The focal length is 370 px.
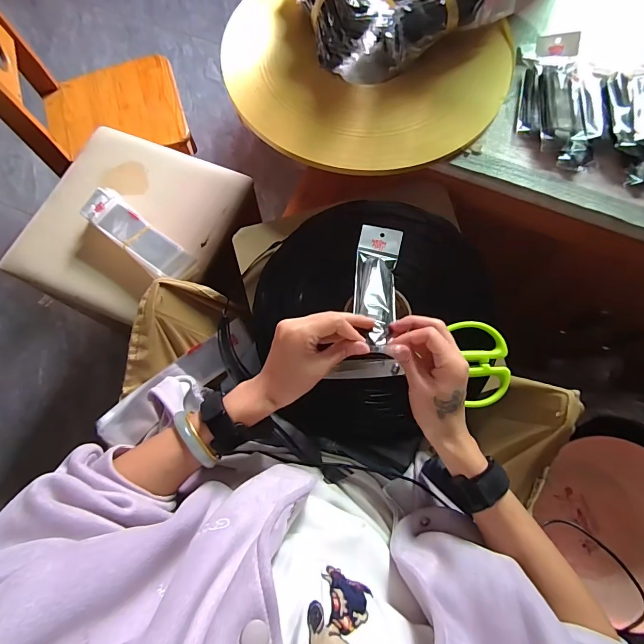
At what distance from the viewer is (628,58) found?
0.51 metres

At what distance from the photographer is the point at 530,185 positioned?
0.46 meters

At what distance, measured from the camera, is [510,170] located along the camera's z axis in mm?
464

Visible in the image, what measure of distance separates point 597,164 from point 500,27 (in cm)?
23.9

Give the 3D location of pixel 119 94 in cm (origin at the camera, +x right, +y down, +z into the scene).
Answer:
(-46.5, -52.3, 85.3)

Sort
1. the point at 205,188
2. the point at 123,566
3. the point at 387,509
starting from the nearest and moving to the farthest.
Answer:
the point at 123,566
the point at 387,509
the point at 205,188

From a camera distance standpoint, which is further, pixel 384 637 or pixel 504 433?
pixel 504 433

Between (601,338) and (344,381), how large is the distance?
55.7 centimetres

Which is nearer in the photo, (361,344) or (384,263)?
(361,344)

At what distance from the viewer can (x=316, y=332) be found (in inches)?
13.31

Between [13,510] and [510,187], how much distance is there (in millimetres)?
578

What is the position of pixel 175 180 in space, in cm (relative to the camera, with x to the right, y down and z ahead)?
(-26.8, -25.8, 67.9)

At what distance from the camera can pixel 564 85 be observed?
0.47m

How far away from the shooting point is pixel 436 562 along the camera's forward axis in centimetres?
33.5

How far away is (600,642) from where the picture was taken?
276 mm

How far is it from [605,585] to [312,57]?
883 millimetres

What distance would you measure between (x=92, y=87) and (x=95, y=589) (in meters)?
1.03

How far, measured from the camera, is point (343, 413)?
1.421ft

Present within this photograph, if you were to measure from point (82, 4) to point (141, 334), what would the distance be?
1629mm

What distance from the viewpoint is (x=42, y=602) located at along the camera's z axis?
0.611 ft

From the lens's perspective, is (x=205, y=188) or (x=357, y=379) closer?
(x=357, y=379)

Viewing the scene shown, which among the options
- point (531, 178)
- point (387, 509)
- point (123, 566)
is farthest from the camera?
point (531, 178)

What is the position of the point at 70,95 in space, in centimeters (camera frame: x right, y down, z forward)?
(-58.1, -52.2, 85.3)
